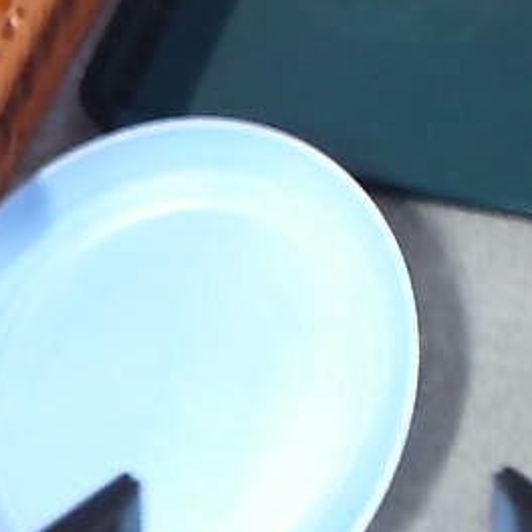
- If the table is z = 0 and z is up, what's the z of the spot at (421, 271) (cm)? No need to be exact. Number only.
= 0
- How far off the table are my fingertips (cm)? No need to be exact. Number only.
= 17
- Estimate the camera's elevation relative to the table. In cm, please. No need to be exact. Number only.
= 29
